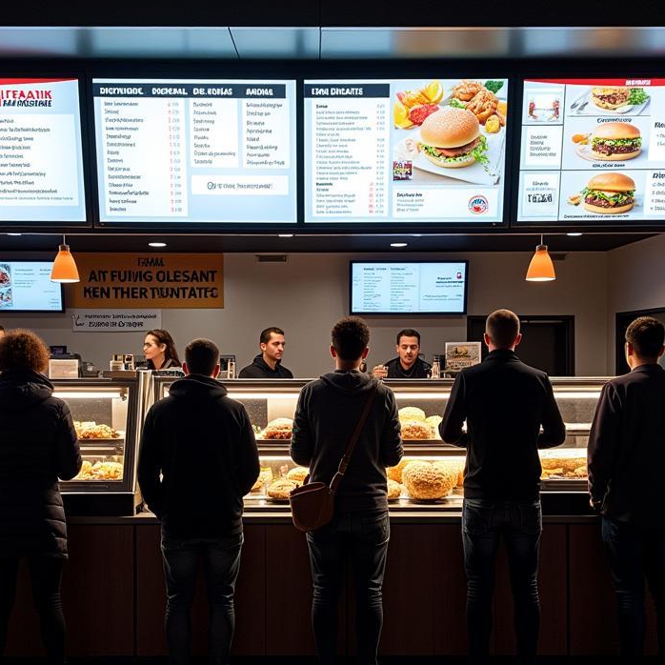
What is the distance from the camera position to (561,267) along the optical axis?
10.7 metres

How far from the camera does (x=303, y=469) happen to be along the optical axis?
191 inches

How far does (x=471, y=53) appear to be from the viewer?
4.63 m

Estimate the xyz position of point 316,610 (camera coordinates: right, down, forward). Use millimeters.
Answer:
(-77, 1367, 4054)

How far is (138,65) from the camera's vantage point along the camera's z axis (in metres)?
4.60

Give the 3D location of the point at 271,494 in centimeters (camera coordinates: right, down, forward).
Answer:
(-33, 88, 450)

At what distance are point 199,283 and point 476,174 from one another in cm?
613

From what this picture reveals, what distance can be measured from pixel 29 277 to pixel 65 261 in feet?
13.6

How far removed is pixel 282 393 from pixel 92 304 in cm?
586

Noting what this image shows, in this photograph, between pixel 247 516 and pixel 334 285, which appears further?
pixel 334 285

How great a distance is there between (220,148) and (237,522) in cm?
203

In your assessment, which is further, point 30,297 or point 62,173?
point 30,297

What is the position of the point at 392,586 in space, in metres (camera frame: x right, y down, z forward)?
(0.32, 1.34, 4.38)

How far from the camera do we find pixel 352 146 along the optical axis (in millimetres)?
4677

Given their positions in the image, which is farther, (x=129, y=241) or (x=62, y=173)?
(x=129, y=241)

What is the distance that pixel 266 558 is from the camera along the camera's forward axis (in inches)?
171

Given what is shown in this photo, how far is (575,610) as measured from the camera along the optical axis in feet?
14.5

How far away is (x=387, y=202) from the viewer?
473 cm

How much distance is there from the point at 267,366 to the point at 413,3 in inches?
135

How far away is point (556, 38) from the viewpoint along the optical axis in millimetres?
4433

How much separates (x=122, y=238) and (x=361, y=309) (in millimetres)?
2917
